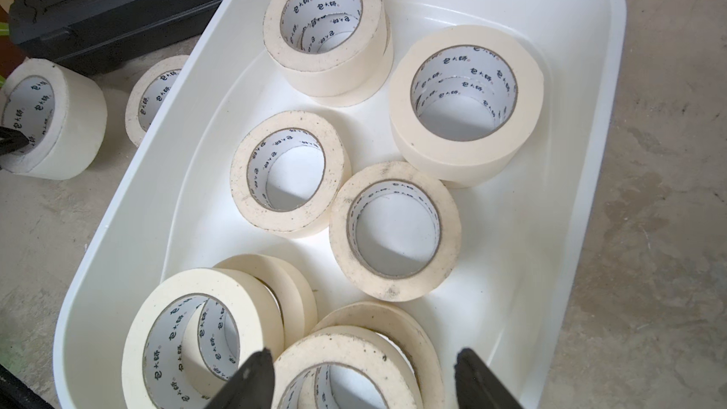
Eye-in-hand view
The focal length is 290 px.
Getting the TCP in line with the art tape roll located at (468,61) takes 9.2cm right and 7.9cm up.
Getting the TCP in line with the cream masking-tape roll located at (152,88) takes 24.9cm left and 4.9cm up.
Measured from the camera, the art tape roll located at (468,61) is 24.9cm away.
